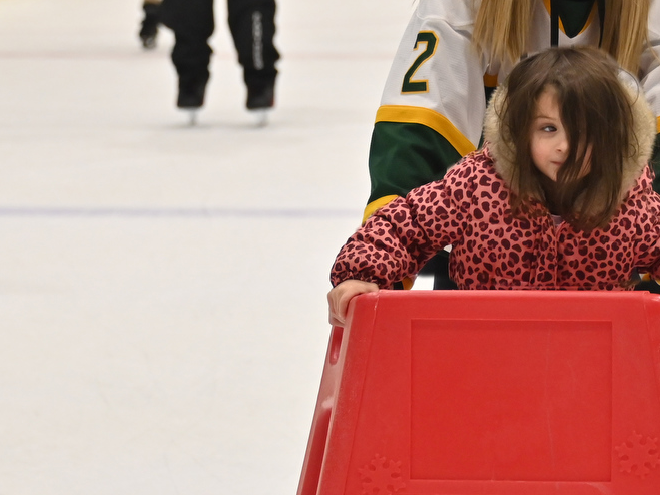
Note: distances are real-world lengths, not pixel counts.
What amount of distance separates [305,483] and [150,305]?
14.8ft

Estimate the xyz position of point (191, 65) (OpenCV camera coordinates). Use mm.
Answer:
(-419, -551, 13505)

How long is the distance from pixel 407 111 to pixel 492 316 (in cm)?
74

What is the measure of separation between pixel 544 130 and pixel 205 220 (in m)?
6.48

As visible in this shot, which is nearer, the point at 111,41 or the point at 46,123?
the point at 46,123

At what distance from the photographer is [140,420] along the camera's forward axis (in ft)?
24.2

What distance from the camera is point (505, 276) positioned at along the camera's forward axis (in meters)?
4.43

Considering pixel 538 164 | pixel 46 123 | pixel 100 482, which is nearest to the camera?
pixel 538 164

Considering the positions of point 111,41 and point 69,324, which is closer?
point 69,324

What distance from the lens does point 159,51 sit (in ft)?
55.7

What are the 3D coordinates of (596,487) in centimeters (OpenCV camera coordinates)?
(25, 22, 412)

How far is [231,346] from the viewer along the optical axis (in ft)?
27.5

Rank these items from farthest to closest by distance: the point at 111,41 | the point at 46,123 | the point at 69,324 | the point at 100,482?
the point at 111,41 > the point at 46,123 > the point at 69,324 > the point at 100,482

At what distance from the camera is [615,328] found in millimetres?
4054

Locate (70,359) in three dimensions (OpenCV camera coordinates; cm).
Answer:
(-48, 20, 819)

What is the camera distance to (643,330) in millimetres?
4053

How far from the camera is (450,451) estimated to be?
13.5 ft

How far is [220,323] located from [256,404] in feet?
3.80

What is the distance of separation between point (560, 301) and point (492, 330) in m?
0.07

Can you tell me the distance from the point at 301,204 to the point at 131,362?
3048 mm

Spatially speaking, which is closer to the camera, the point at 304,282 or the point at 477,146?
the point at 477,146

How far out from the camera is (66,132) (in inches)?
527

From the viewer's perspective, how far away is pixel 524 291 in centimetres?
407
